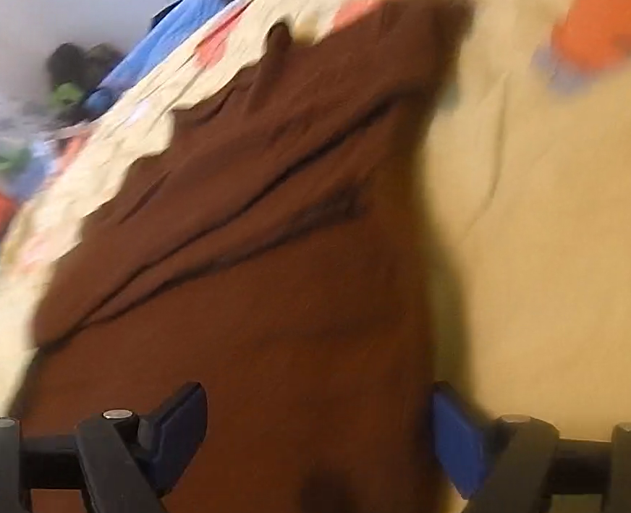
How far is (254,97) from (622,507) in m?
0.361

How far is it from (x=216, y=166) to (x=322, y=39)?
11.9 centimetres

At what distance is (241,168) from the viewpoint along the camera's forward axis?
0.319m

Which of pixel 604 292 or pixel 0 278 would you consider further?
pixel 0 278

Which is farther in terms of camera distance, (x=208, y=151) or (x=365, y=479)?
(x=208, y=151)

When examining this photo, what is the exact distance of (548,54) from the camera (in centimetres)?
19.1

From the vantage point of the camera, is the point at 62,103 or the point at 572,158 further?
the point at 62,103

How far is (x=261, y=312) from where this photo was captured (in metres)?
0.234

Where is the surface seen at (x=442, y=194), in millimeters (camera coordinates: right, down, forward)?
(47, -23, 194)

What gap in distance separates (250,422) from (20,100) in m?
2.773

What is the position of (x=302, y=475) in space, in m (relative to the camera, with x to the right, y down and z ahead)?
(-0.004, 0.071, 0.164)

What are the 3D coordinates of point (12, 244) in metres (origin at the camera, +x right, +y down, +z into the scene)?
(-0.501, -0.023, 0.794)

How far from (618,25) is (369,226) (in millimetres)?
129

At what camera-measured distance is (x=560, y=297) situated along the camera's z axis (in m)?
0.138

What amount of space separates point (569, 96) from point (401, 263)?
8.7cm

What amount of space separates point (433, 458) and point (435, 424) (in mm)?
12

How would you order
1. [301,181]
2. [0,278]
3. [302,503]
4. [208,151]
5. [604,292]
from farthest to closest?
[0,278]
[208,151]
[301,181]
[302,503]
[604,292]

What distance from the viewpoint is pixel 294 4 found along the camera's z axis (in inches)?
18.86

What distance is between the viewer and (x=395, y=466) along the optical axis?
141 millimetres

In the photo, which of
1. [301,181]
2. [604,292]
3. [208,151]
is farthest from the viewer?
[208,151]

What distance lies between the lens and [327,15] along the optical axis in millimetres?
393

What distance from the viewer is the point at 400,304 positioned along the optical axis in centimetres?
17.5

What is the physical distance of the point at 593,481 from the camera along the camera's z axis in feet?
0.260
